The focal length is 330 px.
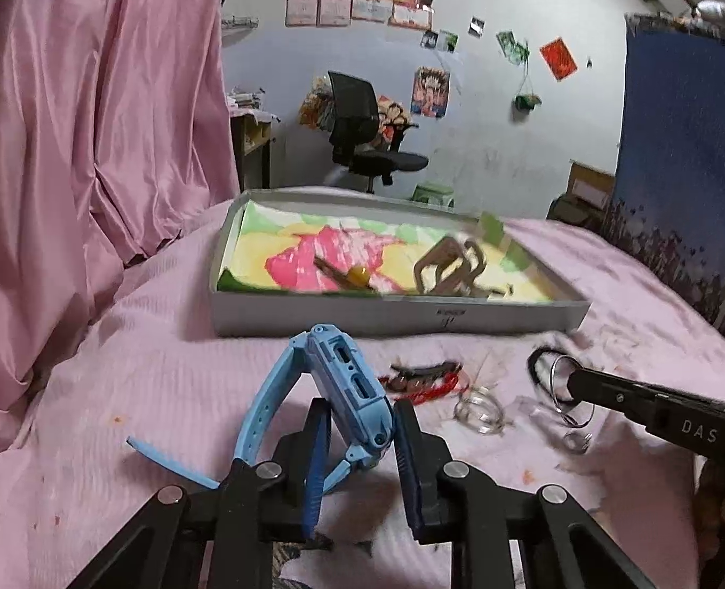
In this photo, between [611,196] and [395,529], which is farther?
[611,196]

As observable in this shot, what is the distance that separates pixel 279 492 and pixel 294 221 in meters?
0.357

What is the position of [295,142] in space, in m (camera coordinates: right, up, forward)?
(-0.429, 0.994, 1.940)

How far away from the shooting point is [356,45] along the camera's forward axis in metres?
1.672

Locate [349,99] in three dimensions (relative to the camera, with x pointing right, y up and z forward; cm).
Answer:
(-7.0, 111.3, 163.2)

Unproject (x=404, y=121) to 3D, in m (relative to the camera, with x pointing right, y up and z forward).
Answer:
(0.281, 1.167, 1.983)

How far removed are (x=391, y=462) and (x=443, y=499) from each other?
5.7 centimetres

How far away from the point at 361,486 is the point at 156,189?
2.671 ft

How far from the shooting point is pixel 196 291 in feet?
0.806

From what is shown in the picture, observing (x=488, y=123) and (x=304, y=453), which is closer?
(x=304, y=453)

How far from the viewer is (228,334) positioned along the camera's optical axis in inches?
7.81

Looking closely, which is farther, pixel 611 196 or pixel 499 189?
pixel 499 189

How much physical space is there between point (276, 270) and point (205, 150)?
2.604ft

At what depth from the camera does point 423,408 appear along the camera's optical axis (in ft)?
0.517

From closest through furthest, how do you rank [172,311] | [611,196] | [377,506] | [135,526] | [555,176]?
[135,526], [377,506], [172,311], [611,196], [555,176]

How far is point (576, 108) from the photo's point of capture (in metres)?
2.014

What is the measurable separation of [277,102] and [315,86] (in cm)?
25.7

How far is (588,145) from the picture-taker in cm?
218.7

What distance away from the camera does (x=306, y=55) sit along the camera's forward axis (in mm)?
1658

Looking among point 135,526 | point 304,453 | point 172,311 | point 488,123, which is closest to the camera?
point 135,526

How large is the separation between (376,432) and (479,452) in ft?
0.200

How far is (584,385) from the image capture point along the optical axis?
159 millimetres

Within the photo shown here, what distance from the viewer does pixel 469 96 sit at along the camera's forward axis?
194.0 cm
